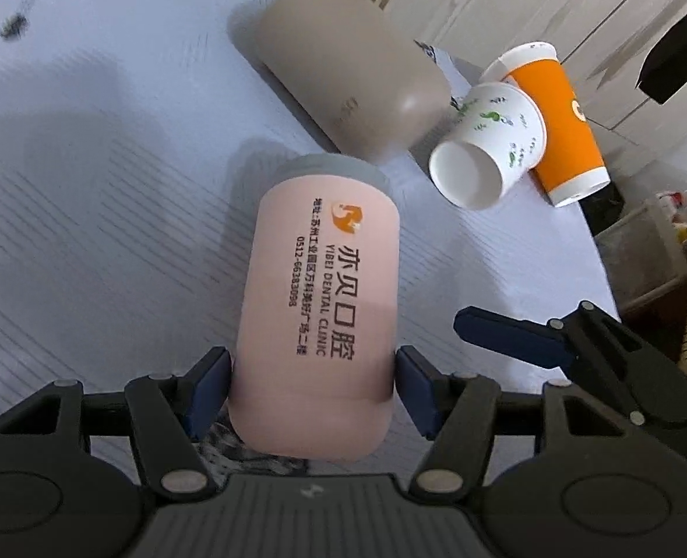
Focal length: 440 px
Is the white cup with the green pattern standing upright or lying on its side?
Lying on its side

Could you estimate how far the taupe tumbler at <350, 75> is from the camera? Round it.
It's 20 cm away.

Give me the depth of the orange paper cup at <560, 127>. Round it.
Somewhere near 31 cm.

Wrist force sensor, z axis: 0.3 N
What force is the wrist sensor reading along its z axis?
The wrist force sensor reads 0.3 N along its z axis.

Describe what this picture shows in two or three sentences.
A pink container with Chinese and English printing sits between the dark jaws of a gripper, over a pale bluish surface. Beyond it are a taupe container and two paper cups, one mostly orange and one white with a green pattern. Wooden boards can be seen in the top right corner.

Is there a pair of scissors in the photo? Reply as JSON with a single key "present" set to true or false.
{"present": false}

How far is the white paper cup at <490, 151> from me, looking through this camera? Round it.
24 cm.

